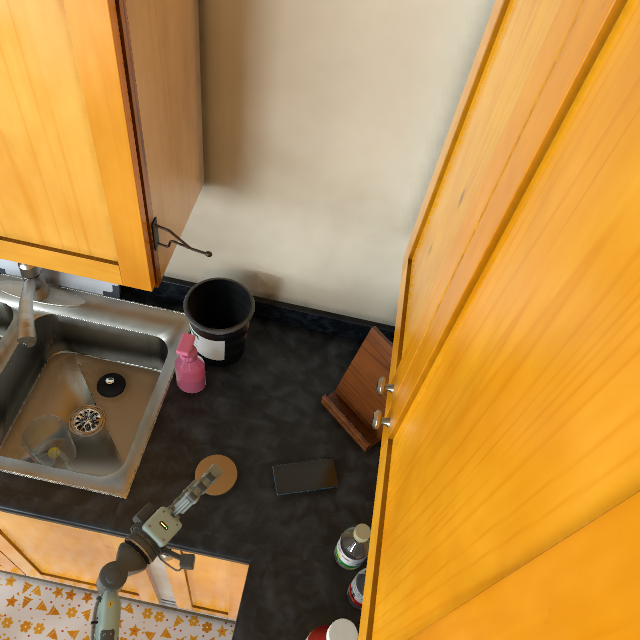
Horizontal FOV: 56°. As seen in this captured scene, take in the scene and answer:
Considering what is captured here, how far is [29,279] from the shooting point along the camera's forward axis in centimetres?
147.0

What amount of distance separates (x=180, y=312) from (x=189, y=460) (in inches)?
16.78

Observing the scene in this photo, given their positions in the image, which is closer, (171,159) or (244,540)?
(171,159)

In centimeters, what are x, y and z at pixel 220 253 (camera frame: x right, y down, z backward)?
(-24.9, -16.6, -148.9)

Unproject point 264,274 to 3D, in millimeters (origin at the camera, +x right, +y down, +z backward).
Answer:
(-142, -116, -1524)

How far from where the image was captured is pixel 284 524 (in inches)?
52.07

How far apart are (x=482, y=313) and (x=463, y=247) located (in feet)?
0.449

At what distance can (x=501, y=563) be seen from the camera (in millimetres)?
397

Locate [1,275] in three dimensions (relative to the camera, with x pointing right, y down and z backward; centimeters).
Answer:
(-86.3, -12.1, -161.4)

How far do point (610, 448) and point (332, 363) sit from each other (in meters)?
1.302

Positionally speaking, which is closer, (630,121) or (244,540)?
(630,121)

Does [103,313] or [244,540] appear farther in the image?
[103,313]

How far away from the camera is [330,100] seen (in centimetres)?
110.2

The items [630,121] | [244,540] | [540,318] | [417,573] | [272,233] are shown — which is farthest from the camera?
[272,233]

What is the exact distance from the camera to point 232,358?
151.9 centimetres

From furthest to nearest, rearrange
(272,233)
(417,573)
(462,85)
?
(272,233), (462,85), (417,573)

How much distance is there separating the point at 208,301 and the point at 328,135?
562 mm

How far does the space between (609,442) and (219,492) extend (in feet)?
3.790

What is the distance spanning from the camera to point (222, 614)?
191.2 cm

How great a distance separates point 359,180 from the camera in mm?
1236

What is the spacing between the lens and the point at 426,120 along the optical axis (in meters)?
1.101

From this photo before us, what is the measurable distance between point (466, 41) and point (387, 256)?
0.528m

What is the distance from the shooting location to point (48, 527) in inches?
57.21
